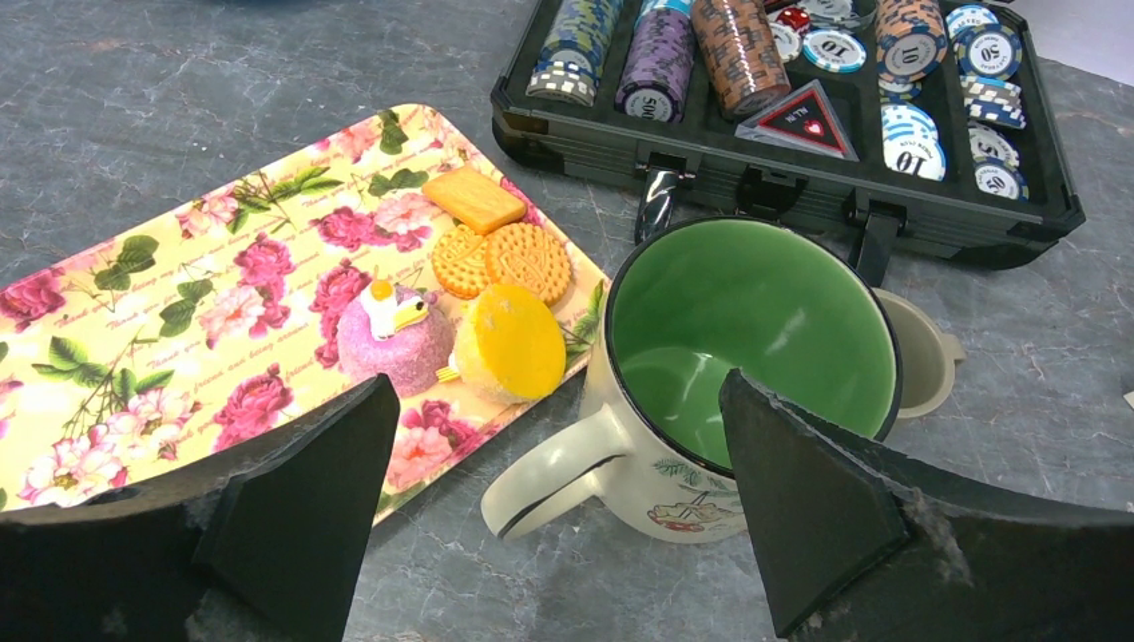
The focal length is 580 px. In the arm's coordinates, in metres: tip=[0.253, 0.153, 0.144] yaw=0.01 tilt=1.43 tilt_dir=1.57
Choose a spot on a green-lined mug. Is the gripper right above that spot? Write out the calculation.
Green-lined mug: pixel (734, 294)
Spot straight below the gripper: (550, 443)
Offset right in the image ≈ 0.080 m
Offset up in the image ≈ 0.075 m
Image right, in the arm's axes = (cos(yaw), sin(yaw)) = (cos(0.01), sin(0.01)) = (1.000, 0.010)
Image up, in the arm's axes = (-sin(yaw), cos(yaw)) = (-0.010, 1.000)
Move = offset right × image right + offset up × image up = 0.080 × (1.000, 0.010) + 0.075 × (-0.010, 1.000) = (0.079, 0.076) m
Target = tip + move = (0.253, 0.153) + (0.079, 0.076) = (0.332, 0.229) m
Length of the move = √(0.079² + 0.076²) = 0.110 m
Lined up (within 0.02 m)? 0.110 ≥ 0.02, so no
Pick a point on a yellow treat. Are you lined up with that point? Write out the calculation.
Yellow treat: pixel (462, 190)
Spot straight below the gripper: (550, 443)
Offset right in the image ≈ -0.049 m
Offset up in the image ≈ 0.174 m
Image right, in the arm's axes = (cos(yaw), sin(yaw)) = (cos(0.01), sin(0.01)) = (1.000, 0.010)
Image up, in the arm's axes = (-sin(yaw), cos(yaw)) = (-0.010, 1.000)
Move = offset right × image right + offset up × image up = -0.049 × (1.000, 0.010) + 0.174 × (-0.010, 1.000) = (-0.051, 0.174) m
Target = tip + move = (0.253, 0.153) + (-0.051, 0.174) = (0.202, 0.327) m
Length of the move = √((-0.051)² + 0.174²) = 0.181 m
Lined up (within 0.02 m)? 0.181 ≥ 0.02, so no
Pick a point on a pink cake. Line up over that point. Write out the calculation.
Pink cake: pixel (415, 351)
Spot straight below the gripper: (550, 443)
Offset right in the image ≈ -0.060 m
Offset up in the image ≈ 0.065 m
Image right, in the arm's axes = (cos(yaw), sin(yaw)) = (cos(0.01), sin(0.01)) = (1.000, 0.010)
Image up, in the arm's axes = (-sin(yaw), cos(yaw)) = (-0.010, 1.000)
Move = offset right × image right + offset up × image up = -0.060 × (1.000, 0.010) + 0.065 × (-0.010, 1.000) = (-0.061, 0.064) m
Target = tip + move = (0.253, 0.153) + (-0.061, 0.064) = (0.192, 0.217) m
Length of the move = √((-0.061)² + 0.064²) = 0.088 m
Lined up to begin with (within 0.02 m)? 0.088 ≥ 0.02, so no
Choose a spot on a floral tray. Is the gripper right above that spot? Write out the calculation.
Floral tray: pixel (171, 353)
Spot straight below the gripper: (550, 443)
Offset right in the image ≈ -0.186 m
Offset up in the image ≈ 0.072 m
Image right, in the arm's axes = (cos(yaw), sin(yaw)) = (cos(0.01), sin(0.01)) = (1.000, 0.010)
Image up, in the arm's axes = (-sin(yaw), cos(yaw)) = (-0.010, 1.000)
Move = offset right × image right + offset up × image up = -0.186 × (1.000, 0.010) + 0.072 × (-0.010, 1.000) = (-0.187, 0.070) m
Target = tip + move = (0.253, 0.153) + (-0.187, 0.070) = (0.066, 0.223) m
Length of the move = √((-0.187)² + 0.070²) = 0.200 m
Lined up (within 0.02 m)? 0.200 ≥ 0.02, so no
